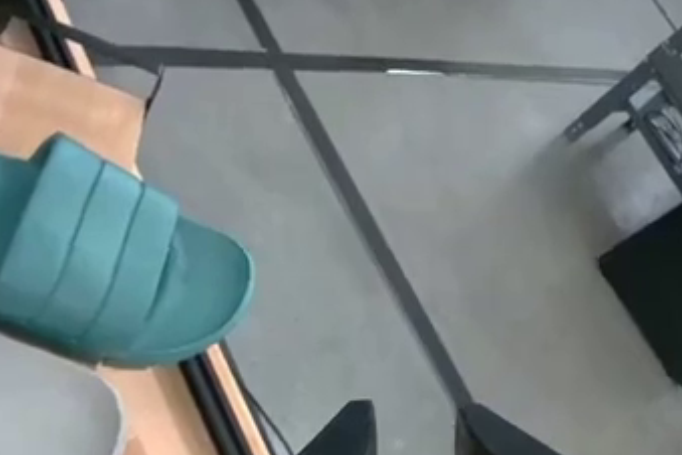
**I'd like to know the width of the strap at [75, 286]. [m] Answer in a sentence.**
Measured across, the strap at [75, 286] comes to 0.070 meters.

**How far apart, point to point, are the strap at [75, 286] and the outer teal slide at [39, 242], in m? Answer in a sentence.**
Going straight from the strap at [75, 286] to the outer teal slide at [39, 242] covers 0.026 meters.

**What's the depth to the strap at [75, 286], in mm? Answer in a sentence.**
The strap at [75, 286] appears at a camera distance of 316 millimeters.

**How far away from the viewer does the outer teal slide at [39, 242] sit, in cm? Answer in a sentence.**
Along the camera's viewing axis, the outer teal slide at [39, 242] is 30.8 centimeters out.

